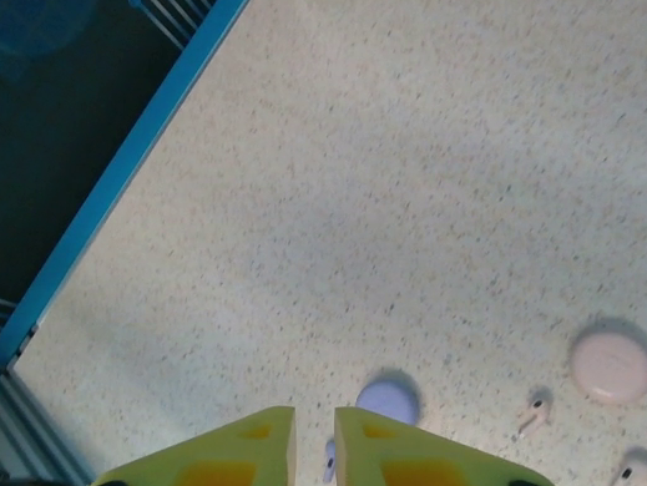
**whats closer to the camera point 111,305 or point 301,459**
Point 301,459.

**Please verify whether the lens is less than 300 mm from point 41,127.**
No.

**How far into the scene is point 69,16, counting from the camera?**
~568 mm.

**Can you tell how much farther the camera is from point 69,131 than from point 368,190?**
~143 mm.

